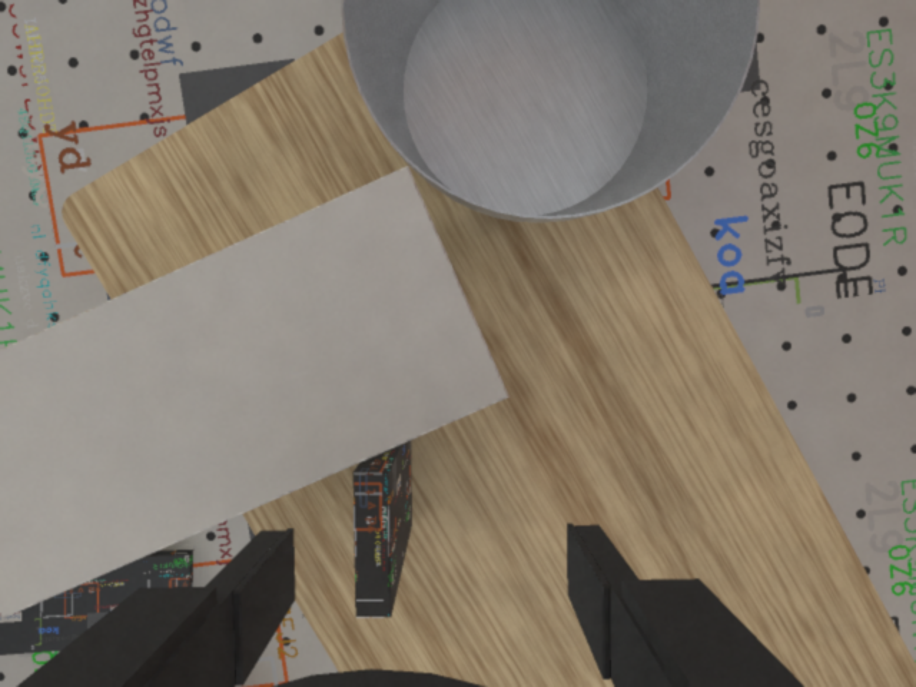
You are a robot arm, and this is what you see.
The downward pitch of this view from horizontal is 87°.
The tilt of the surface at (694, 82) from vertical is 14°.
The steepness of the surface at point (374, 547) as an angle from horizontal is 0°.
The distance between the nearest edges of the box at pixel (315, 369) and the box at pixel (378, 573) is 0.007 m.
